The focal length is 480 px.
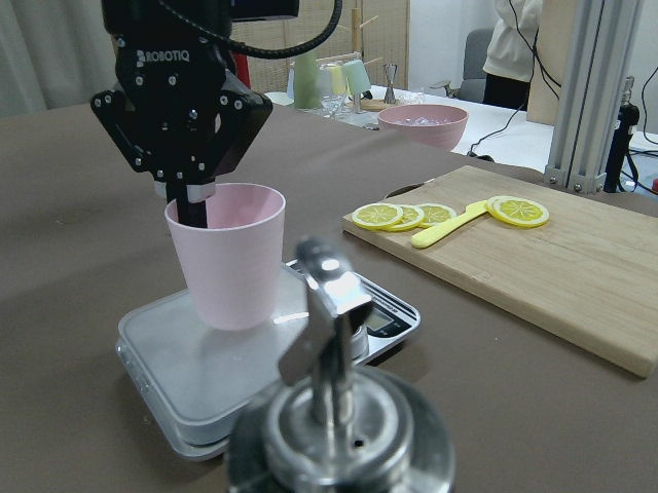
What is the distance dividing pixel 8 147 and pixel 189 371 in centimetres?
89.6

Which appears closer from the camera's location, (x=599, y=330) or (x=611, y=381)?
(x=611, y=381)

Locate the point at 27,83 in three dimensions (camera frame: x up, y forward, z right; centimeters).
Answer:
(55.3, 162.1, -103.8)

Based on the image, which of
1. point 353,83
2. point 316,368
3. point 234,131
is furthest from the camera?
point 353,83

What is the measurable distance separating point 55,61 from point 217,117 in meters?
1.743

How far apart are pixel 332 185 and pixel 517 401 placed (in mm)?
427

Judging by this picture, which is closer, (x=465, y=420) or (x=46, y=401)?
(x=465, y=420)

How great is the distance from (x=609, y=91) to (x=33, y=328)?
2.110 ft

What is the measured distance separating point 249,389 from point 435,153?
58.9 cm

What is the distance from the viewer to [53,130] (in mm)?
1044

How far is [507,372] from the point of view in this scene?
0.347 m

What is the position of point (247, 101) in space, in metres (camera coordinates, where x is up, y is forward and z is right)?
(0.086, 0.285, -0.050)

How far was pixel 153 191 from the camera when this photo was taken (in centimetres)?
69.9

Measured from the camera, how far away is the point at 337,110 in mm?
1172

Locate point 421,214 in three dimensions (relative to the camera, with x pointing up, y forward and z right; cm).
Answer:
(3.4, 52.5, 10.0)

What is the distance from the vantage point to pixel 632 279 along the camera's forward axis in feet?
1.348

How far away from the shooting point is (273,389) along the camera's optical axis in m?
0.116

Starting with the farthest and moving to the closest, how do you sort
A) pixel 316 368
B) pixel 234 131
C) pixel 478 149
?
pixel 478 149 → pixel 234 131 → pixel 316 368

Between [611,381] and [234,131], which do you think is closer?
[234,131]

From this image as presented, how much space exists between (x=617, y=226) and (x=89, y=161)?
0.809 m

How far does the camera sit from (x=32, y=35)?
161.1cm

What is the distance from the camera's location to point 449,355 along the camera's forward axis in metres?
0.365

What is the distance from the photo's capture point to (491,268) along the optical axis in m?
0.439
